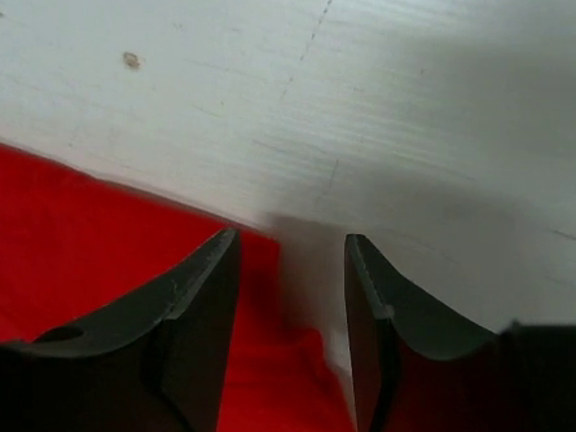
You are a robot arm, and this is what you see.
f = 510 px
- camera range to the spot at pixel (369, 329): 9.0cm.
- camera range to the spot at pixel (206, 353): 10.9cm.
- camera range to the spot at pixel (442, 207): 14.5cm.
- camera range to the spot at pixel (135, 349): 6.7cm.
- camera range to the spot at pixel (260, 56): 14.8cm.
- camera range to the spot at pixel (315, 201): 16.0cm.
